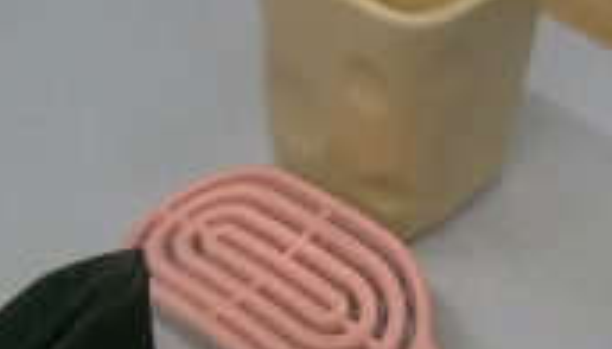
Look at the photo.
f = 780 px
Question: Where along the depth axis is the hairbrush at [361, 340], counting from the camera? Measure in cm.
Answer: 25.1 centimetres.

Question: Judge whether pixel [190, 297] lies more than 11 centimetres away from the camera.
Answer: Yes.

Question: Which has more distance from the camera: pixel [172, 23] or the cup at [403, 44]?
Answer: Pixel [172, 23].

Question: Say which is nearer to the lens: pixel [165, 129] or pixel [361, 268].
Answer: Pixel [361, 268].

Question: How far into the scene is pixel [112, 347], counting from the camera? Measure in cm.
Answer: 8.1 centimetres.

Question: How far does the camera sit from pixel [204, 33]? Measure in cm.
Answer: 42.1 centimetres.

Question: I need to know if pixel [129, 183] is closer than 19 centimetres to the camera.
Answer: No.

